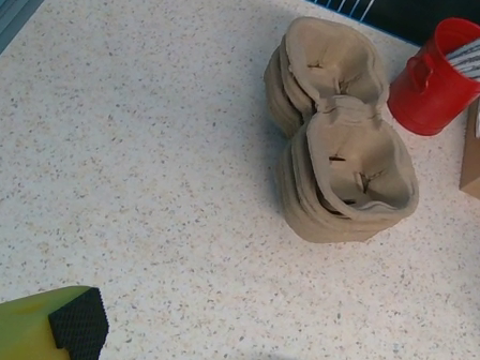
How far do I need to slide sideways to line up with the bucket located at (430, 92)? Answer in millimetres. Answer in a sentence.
The lateral move that lines the hand up with the bucket is 140 millimeters to the right.
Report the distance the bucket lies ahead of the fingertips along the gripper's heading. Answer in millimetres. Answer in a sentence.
Measured along the approach axis, the fingertips are short of the bucket by 391 millimeters.
